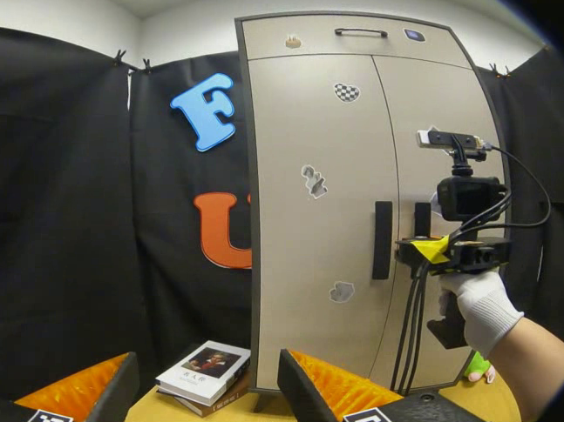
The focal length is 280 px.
> In the actual world, the surface at [125, 212] is how far from the tall beige shoe cabinet @ [321, 146]?
roughly 74.7 centimetres
> Work out which of the tall beige shoe cabinet @ [321, 146] and the surface at [135, 46] is closer to the camera.
the tall beige shoe cabinet @ [321, 146]
> Who is nearer to the camera, the surface at [366, 251] or the surface at [125, 212]?
the surface at [366, 251]
> Give me the range from the camera to the surface at [205, 195].
roughly 98.9 centimetres
> Which one is farther, camera-wise: the surface at [207, 90] or the surface at [379, 154]?
the surface at [207, 90]
> Depth to the surface at [380, 177], please.
roughly 46.7 centimetres
> For the log: distance between the surface at [379, 154] and the surface at [205, 195]?
roughly 69.4 centimetres
